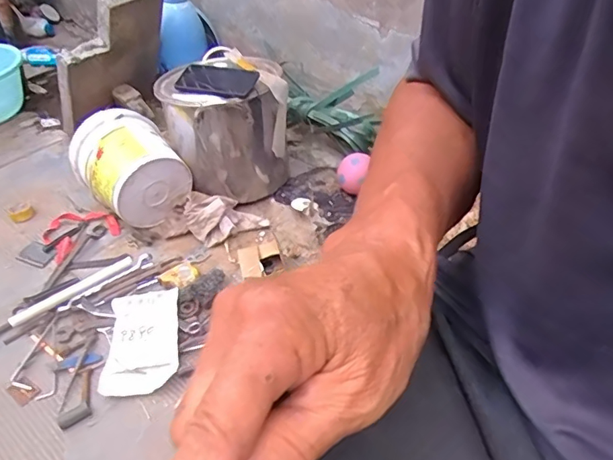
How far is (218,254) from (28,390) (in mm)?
404

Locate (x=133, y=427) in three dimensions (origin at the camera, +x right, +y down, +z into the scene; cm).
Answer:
(-26.3, 29.9, 74.8)

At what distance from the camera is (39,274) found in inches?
38.68

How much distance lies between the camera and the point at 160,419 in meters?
0.754

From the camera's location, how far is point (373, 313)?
0.177 metres

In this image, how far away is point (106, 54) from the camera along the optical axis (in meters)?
1.239

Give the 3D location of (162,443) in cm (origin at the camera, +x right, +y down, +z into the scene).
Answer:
(-21.7, 32.2, 74.3)

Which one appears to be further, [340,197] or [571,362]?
[340,197]

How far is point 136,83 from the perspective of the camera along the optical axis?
1443mm

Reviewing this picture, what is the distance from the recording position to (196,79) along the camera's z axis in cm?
101.2

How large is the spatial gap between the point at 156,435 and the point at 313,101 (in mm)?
864

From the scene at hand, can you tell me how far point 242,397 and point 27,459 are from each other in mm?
721

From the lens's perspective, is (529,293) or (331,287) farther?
(529,293)

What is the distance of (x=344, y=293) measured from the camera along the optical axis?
6.91 inches

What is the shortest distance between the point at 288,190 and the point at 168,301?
16.23 inches

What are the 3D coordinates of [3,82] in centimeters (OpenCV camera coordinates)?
(-82.7, -40.3, 134.7)

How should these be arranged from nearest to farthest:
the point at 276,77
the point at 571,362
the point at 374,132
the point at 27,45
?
the point at 571,362
the point at 276,77
the point at 374,132
the point at 27,45

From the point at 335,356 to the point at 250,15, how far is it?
1.316 metres

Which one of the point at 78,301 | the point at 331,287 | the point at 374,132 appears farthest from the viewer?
the point at 374,132

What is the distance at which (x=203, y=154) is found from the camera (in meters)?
1.084

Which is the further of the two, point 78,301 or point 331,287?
point 78,301

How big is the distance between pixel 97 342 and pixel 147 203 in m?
0.317

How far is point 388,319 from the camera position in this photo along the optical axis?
181mm
